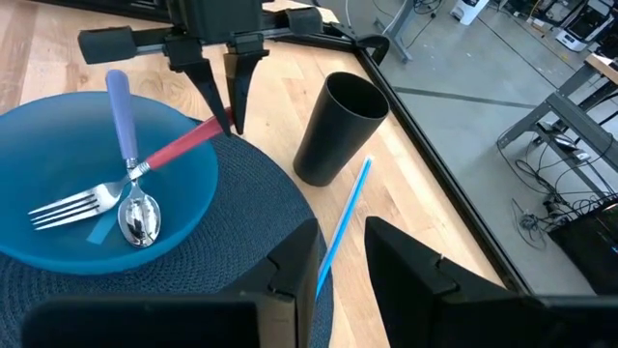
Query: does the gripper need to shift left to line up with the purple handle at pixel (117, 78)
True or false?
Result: True.
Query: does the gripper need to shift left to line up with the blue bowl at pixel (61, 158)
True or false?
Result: True.
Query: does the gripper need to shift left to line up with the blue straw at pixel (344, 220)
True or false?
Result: False.
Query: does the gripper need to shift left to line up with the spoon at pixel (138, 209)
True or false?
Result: True.
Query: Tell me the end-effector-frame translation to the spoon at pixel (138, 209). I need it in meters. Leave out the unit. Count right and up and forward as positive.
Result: -0.164, -0.070, 0.154
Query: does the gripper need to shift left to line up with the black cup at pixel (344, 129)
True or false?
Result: False.
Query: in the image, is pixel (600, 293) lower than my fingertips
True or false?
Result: True.
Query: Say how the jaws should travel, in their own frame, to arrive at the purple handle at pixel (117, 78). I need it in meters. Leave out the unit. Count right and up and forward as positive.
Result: -0.168, 0.041, 0.169
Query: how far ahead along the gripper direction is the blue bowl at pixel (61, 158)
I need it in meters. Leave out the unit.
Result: 0.170
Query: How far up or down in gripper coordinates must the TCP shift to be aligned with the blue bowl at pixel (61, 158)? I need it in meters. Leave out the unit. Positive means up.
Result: -0.027
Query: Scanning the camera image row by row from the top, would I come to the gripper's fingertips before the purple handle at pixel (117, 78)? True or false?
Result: False.
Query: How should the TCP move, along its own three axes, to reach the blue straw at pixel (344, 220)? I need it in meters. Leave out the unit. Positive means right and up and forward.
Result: 0.031, -0.130, 0.244
